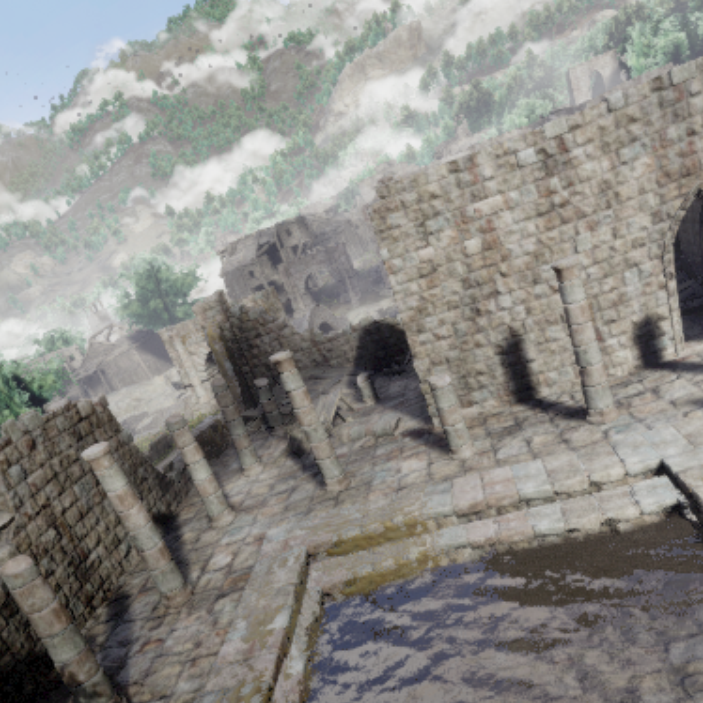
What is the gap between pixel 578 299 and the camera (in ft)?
45.4

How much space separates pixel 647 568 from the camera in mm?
9284

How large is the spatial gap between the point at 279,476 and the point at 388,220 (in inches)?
328

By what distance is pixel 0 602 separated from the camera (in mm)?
11495

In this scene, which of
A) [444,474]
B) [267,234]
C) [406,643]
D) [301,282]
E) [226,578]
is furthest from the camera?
[267,234]

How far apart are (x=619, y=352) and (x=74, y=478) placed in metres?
15.0

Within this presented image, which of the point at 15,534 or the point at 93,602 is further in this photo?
the point at 93,602

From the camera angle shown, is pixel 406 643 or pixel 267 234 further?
pixel 267 234

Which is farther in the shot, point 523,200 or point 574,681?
point 523,200

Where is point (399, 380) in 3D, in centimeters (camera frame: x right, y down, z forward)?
(192, 131, 2441)

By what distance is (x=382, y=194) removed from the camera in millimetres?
16660

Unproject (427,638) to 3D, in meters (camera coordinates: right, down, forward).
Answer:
(1.28, 4.82, 9.48)

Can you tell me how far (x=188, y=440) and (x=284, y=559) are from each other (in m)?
4.93

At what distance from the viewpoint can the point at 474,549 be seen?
37.6ft

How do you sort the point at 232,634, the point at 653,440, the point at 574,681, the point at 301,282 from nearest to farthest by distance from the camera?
the point at 574,681, the point at 232,634, the point at 653,440, the point at 301,282

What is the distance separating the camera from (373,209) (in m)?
16.4

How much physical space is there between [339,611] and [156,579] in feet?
14.8

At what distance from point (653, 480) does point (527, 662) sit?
507cm

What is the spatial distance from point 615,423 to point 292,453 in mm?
10676

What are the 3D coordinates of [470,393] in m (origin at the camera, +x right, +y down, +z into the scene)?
(3.52, 1.34, 17.82)

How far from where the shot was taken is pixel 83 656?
9560 mm

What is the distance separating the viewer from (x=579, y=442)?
13.8 m

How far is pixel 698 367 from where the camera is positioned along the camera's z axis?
612 inches
